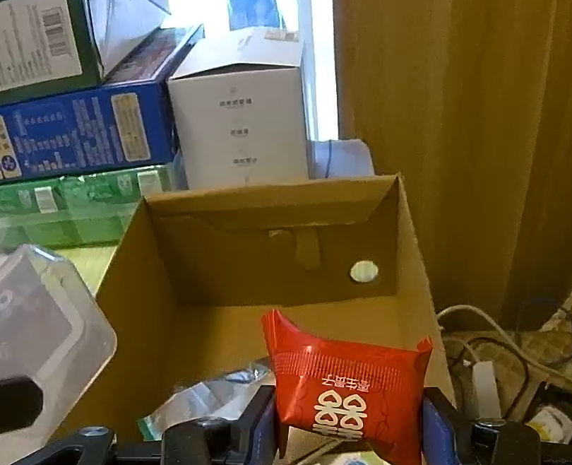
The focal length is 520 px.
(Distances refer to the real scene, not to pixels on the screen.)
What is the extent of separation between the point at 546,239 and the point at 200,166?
60.0 centimetres

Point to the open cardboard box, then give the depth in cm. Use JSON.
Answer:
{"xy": [273, 222], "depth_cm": 41.7}

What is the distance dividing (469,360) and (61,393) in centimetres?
66.8

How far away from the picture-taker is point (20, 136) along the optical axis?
504mm

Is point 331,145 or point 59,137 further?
point 331,145

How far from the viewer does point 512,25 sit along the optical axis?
1.988 feet

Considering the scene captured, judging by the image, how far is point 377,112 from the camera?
2.251ft

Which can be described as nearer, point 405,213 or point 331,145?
point 405,213

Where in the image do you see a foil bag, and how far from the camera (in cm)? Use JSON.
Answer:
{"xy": [210, 399], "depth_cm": 31.7}

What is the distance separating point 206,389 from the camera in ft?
1.059

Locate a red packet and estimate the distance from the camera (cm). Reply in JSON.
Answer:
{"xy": [347, 392], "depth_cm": 12.1}

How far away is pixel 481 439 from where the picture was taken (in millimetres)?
90

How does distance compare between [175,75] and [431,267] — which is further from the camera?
[431,267]

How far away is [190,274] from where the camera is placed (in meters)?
0.456

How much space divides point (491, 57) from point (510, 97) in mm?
67

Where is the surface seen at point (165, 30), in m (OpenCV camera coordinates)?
(-0.153, -0.249, 0.611)

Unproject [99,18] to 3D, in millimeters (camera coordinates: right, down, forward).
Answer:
(-181, -205, 454)

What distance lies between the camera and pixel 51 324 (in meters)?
0.177

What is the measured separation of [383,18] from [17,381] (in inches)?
23.10

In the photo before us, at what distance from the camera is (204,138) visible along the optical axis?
20.38 inches
